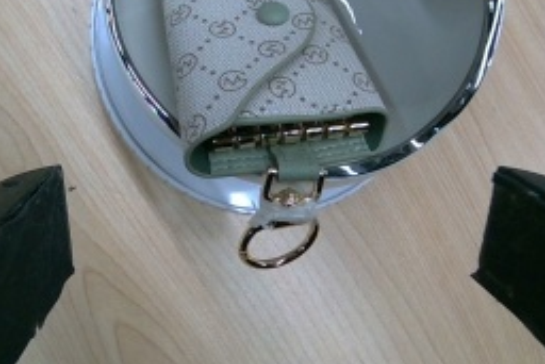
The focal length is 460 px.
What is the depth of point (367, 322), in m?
0.235
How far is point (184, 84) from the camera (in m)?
0.138
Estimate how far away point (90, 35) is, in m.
0.205
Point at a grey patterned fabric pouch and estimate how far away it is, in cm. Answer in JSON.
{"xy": [282, 103], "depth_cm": 13.5}
